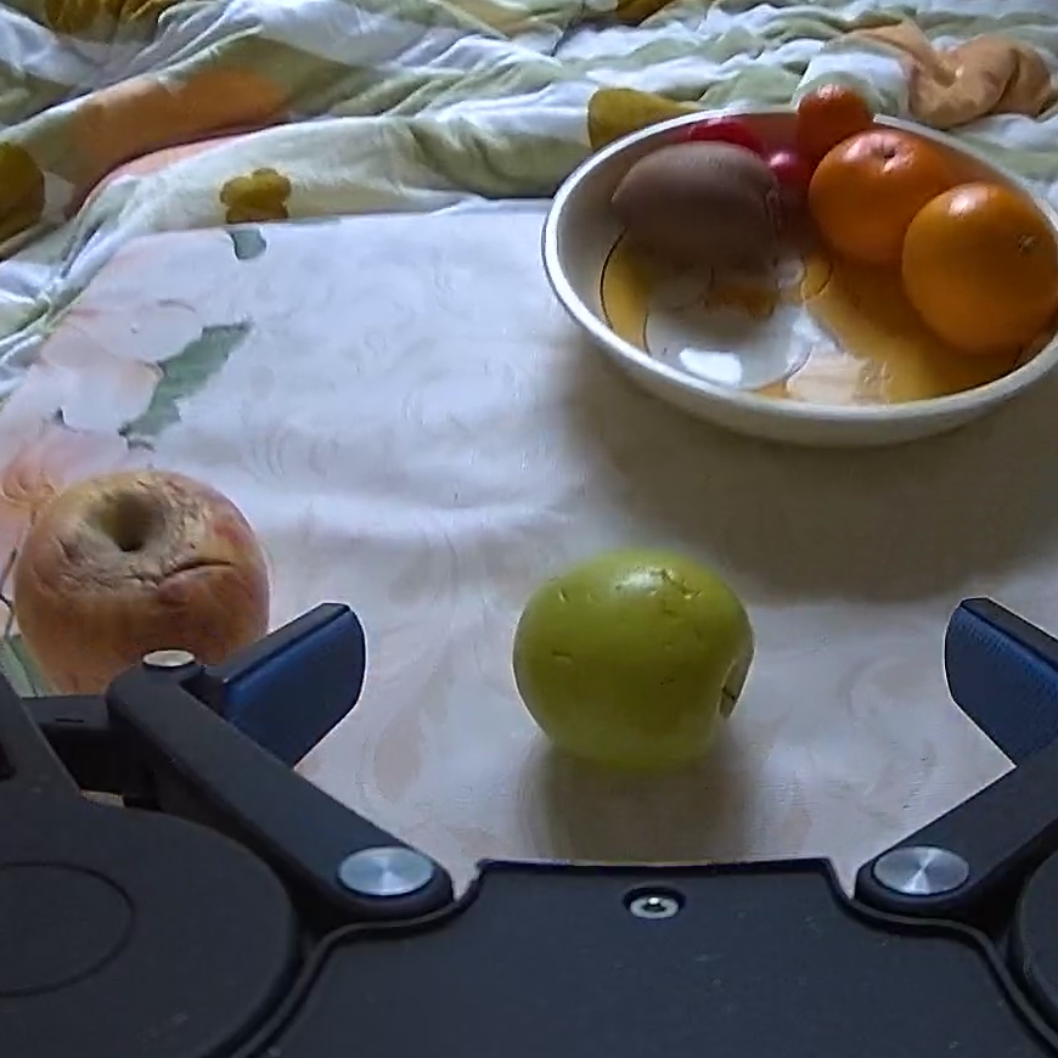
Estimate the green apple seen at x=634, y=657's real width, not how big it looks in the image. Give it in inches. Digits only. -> 2.1
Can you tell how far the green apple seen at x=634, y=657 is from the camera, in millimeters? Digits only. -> 185
